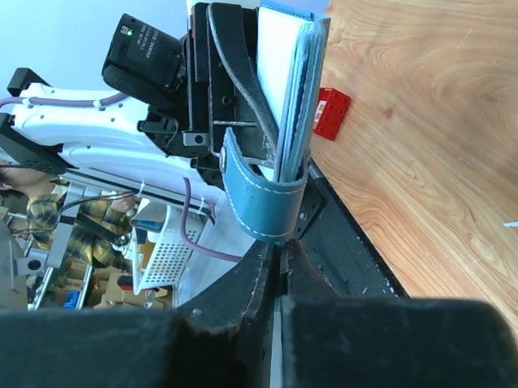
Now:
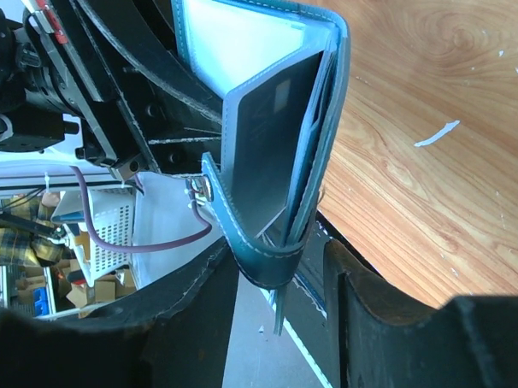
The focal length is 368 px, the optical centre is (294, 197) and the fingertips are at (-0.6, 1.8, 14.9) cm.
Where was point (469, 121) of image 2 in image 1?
out of view
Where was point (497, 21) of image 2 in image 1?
out of view
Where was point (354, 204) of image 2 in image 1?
[428, 268]
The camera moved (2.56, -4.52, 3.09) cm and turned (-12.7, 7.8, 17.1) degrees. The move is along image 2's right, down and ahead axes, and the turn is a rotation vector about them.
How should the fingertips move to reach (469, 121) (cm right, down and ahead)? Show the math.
In image 1: out of view, so can't triangulate
Depth by eye ≈ 21.4 cm
Right of the camera = (x - centre x) · depth / focal length = (469 - 294) · 21.4 / 368 = 10.2 cm
Down from the camera = (y - centre y) · depth / focal length = (121 - 197) · 21.4 / 368 = -4.4 cm
From the fingertips = (right, down, depth) - fingertips = (10.2, -4.4, 21.4) - (-0.6, 1.8, 14.9) = (10.8, -6.2, 6.5) cm
Between the fingers? no
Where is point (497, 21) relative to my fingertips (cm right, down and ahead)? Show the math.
In image 1: out of view, so can't triangulate
Depth by eye ≈ 19.7 cm
Right of the camera ≈ 11.0 cm
Down from the camera ≈ -9.6 cm
From the fingertips = (right, down, depth) - fingertips = (11.0, -9.6, 19.7) - (-0.6, 1.8, 14.9) = (11.6, -11.4, 4.8) cm
Between the fingers? no
